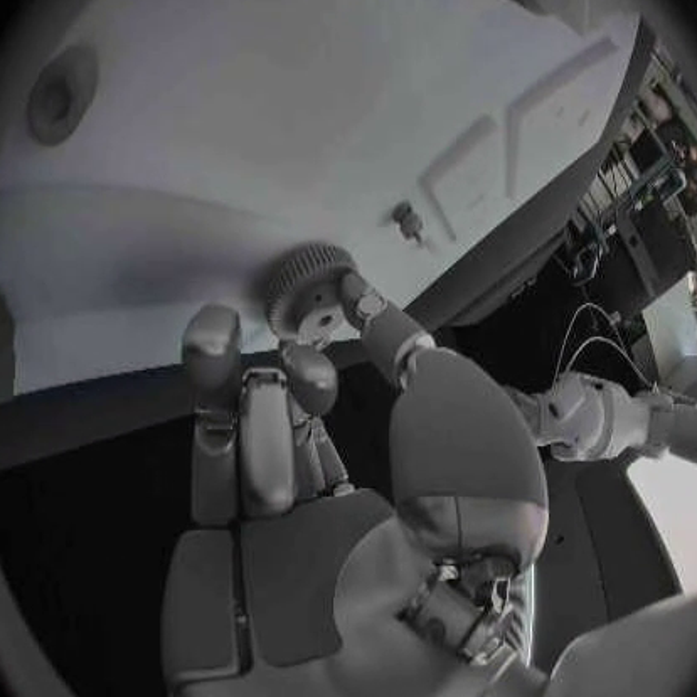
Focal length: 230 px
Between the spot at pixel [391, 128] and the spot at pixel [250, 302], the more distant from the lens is the spot at pixel [250, 302].
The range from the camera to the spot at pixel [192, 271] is 9 centimetres.
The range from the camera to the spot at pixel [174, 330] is 11 centimetres.
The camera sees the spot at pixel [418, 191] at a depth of 12 centimetres.
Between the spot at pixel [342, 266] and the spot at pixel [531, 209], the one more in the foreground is the spot at pixel [342, 266].
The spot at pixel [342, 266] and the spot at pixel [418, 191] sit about 6 centimetres from each other.
